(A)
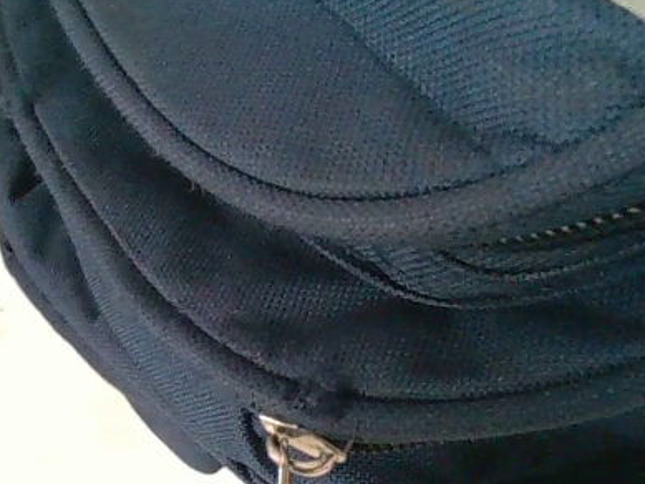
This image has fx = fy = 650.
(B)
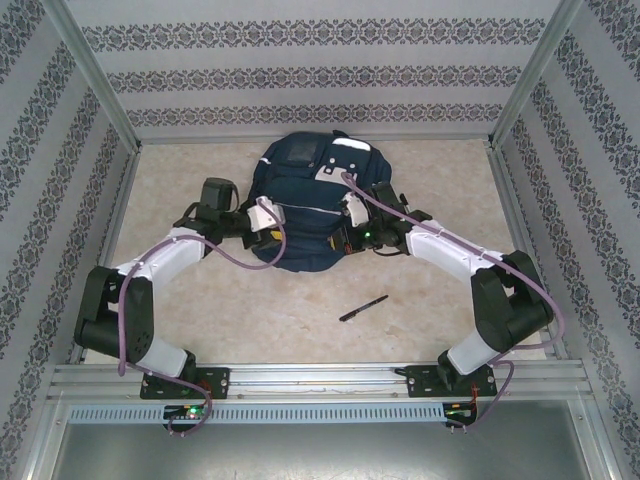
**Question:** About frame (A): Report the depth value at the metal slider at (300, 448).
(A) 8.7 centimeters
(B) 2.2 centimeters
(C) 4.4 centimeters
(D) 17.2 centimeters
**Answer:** (A) 8.7 centimeters

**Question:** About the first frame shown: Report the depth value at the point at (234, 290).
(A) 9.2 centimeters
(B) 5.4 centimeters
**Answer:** (A) 9.2 centimeters

